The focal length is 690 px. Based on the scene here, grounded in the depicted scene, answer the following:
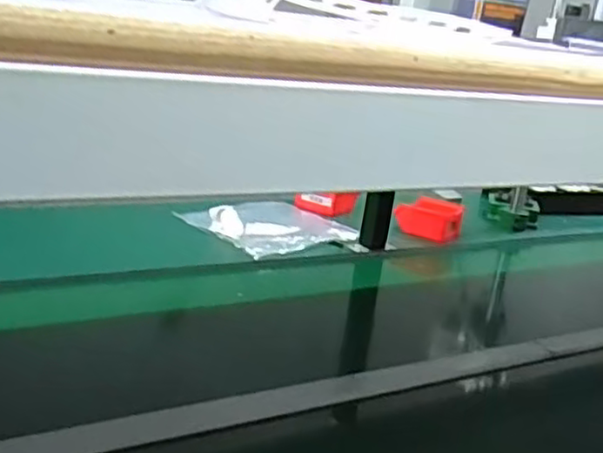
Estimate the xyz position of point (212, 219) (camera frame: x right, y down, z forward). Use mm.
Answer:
(-181, -15, 1404)

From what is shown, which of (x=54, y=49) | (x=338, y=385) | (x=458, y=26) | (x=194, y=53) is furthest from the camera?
(x=338, y=385)

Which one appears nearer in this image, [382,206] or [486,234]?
[382,206]

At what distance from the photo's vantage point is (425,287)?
75.23 inches

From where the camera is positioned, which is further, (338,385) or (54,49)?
(338,385)

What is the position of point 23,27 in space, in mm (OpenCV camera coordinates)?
(-78, -56, 190)

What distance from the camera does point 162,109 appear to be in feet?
3.891

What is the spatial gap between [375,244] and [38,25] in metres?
1.275

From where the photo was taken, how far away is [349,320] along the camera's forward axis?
1.506 m

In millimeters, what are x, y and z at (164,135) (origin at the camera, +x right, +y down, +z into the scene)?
(-254, -169, 1275)

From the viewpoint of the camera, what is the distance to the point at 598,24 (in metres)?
1.157

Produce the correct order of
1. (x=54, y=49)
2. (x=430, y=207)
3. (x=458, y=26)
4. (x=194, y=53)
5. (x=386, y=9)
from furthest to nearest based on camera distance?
(x=430, y=207), (x=458, y=26), (x=386, y=9), (x=194, y=53), (x=54, y=49)

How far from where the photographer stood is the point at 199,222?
4.578 feet

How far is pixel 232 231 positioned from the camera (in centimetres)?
140.8

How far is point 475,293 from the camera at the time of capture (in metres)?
1.988

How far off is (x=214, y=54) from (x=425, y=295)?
176.6cm

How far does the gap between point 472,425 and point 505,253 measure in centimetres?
65.8

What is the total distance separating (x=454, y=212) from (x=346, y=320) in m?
0.360

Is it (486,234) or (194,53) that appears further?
(486,234)

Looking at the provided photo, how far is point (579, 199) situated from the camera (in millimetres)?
2035

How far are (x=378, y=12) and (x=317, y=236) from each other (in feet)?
3.431

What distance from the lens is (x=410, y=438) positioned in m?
1.188

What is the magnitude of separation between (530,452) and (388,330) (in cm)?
67.0
